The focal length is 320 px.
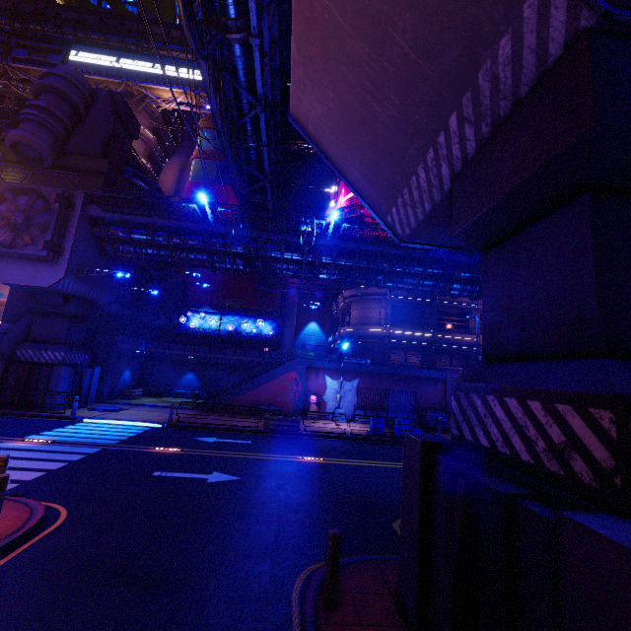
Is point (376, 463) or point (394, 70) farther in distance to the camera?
point (376, 463)

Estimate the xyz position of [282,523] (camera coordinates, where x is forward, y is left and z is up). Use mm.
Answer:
(8023, 840, -5278)

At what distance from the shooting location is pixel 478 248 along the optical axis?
5.49 meters

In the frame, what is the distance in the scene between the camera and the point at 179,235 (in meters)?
20.5

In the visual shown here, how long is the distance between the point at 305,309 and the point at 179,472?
36.2m

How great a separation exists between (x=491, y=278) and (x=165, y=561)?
26.0 ft

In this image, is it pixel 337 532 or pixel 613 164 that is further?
pixel 337 532

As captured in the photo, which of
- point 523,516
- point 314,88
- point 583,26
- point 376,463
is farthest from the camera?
point 376,463

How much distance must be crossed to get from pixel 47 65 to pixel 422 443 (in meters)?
63.3

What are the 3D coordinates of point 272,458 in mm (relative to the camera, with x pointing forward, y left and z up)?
(13695, 1862, -6227)

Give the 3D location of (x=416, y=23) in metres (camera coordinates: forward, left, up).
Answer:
(4.68, -1.50, 4.33)

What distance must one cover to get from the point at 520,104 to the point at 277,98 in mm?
16969

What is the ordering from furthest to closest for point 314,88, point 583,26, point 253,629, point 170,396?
point 170,396
point 314,88
point 253,629
point 583,26

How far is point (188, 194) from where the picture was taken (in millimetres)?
41812

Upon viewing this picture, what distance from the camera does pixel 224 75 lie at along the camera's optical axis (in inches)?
446

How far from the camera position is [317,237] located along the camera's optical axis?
2073 centimetres

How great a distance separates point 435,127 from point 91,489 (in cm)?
1238

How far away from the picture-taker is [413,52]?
16.4 feet

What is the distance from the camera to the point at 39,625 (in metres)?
4.43

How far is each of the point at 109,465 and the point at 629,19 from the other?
15.4 meters

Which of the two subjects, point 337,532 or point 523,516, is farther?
point 337,532

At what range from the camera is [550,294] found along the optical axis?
3.94 m

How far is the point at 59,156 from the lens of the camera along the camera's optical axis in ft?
80.0
